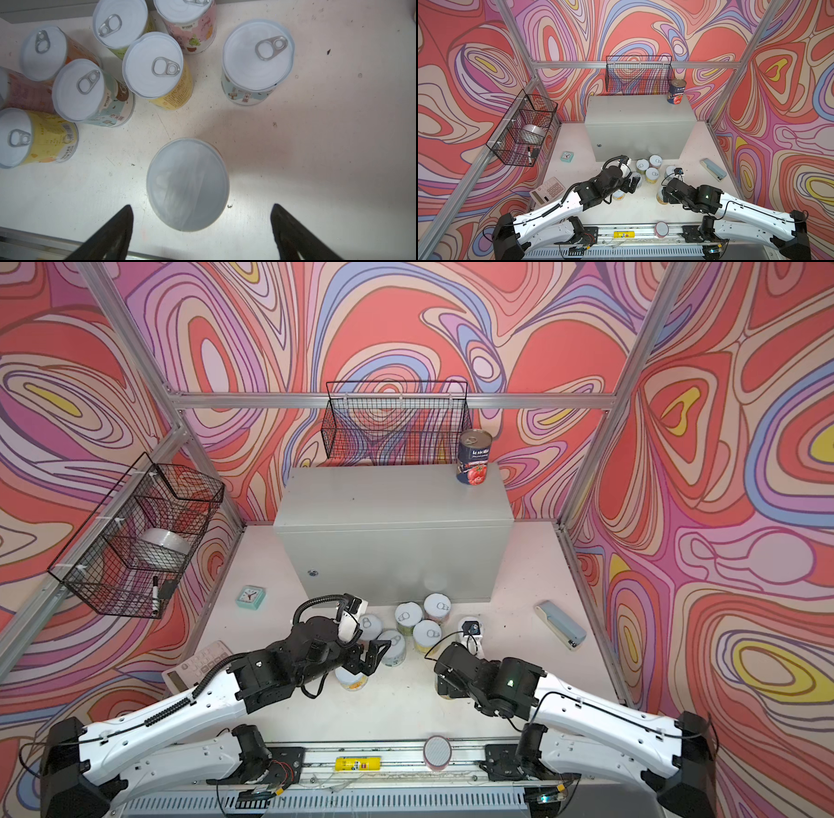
Query: How close are the fingertips to the orange-labelled can seen at (188, 184), distance-wise? Use a full sentence.
Result: Right now, the orange-labelled can seen at (188, 184) is 3.4 centimeters from the gripper tips.
